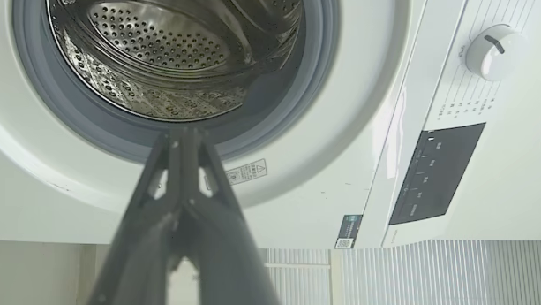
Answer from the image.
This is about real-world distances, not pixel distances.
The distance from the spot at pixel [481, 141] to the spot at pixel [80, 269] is 156.2 centimeters.
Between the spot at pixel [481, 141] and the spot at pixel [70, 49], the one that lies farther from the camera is the spot at pixel [481, 141].
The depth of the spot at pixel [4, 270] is 104.0 centimeters.
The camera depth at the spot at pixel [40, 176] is 51.5 centimeters.
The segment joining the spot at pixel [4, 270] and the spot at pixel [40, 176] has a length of 71.1 centimeters.
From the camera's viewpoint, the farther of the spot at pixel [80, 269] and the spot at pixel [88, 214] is the spot at pixel [80, 269].
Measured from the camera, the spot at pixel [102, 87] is 53.4 centimeters away.
